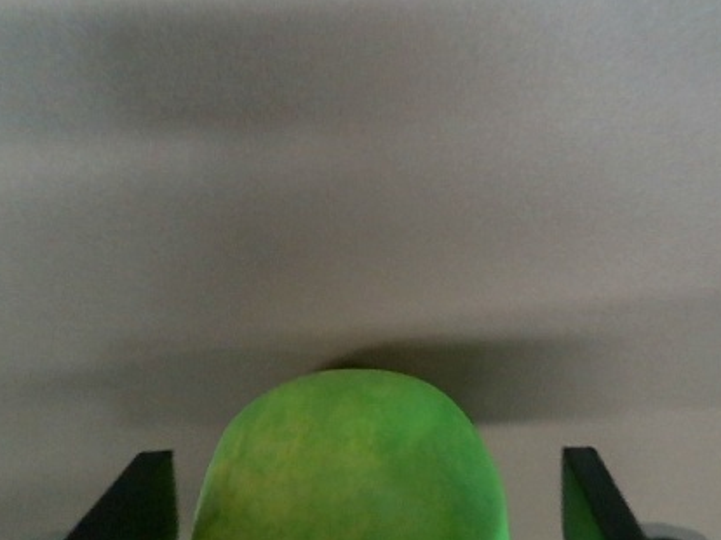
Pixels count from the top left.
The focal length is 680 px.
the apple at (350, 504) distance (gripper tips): 31 mm
